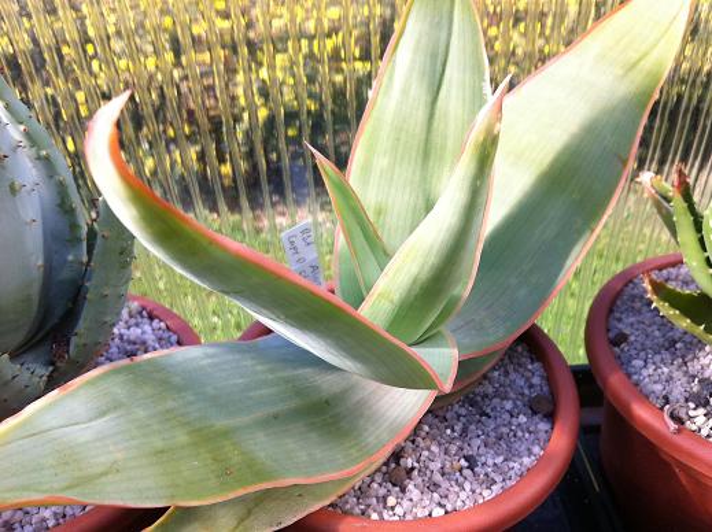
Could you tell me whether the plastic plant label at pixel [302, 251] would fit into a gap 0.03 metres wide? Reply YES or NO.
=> YES
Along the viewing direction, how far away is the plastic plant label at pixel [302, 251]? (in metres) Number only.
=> 0.652
